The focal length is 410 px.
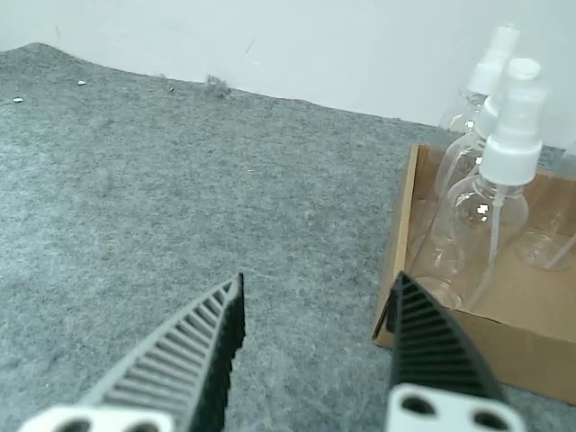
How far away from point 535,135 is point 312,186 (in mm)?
221

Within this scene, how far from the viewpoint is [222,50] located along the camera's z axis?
553 millimetres

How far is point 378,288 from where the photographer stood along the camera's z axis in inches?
11.87

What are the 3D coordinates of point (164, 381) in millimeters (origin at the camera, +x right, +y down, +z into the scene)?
(-26, 34, 85)

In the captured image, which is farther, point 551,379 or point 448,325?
point 551,379

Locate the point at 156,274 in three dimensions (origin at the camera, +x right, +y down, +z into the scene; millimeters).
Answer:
(-96, 41, 296)

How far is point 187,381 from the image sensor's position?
0.281ft

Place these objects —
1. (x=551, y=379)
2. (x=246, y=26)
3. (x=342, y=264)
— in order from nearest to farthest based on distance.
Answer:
(x=551, y=379)
(x=342, y=264)
(x=246, y=26)

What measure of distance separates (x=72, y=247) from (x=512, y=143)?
0.983 ft

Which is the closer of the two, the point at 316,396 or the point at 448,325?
the point at 448,325

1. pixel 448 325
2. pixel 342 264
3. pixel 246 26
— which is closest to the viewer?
pixel 448 325

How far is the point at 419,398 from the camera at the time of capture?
3.04 inches

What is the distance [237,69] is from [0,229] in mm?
364

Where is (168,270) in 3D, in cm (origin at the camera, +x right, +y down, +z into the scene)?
(-8.8, 3.8, 30.0)

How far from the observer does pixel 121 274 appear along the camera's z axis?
0.296 metres

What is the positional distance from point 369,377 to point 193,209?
0.657 feet

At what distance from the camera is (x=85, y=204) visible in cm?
34.3

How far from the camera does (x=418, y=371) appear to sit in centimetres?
8.8

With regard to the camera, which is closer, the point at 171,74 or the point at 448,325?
the point at 448,325

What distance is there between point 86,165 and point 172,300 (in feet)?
0.602

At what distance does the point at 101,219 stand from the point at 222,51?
32.4 cm

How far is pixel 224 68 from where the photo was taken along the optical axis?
1.865ft

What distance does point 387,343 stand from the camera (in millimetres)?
254
